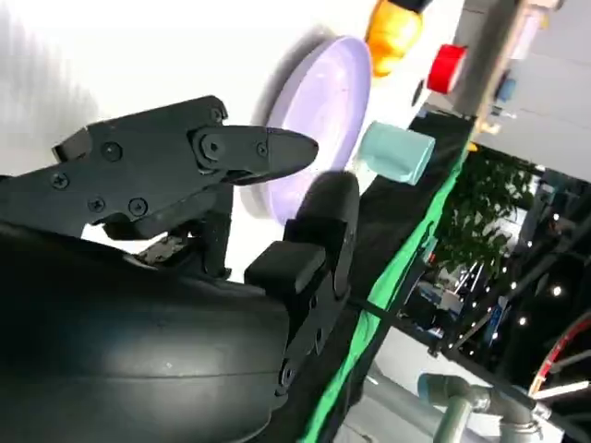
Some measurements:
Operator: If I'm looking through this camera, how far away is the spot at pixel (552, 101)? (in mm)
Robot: It's roughly 2059 millimetres from the lens.
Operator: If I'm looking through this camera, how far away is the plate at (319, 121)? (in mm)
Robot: It's roughly 395 millimetres from the lens.
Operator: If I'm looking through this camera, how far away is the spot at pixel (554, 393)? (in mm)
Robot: It's roughly 4656 millimetres from the lens.
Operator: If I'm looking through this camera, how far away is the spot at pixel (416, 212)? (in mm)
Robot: It's roughly 1021 millimetres from the lens.
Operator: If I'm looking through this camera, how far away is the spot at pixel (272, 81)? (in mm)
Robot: It's roughly 297 millimetres from the lens.
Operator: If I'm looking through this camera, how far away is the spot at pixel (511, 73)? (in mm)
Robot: It's roughly 2055 millimetres from the lens.
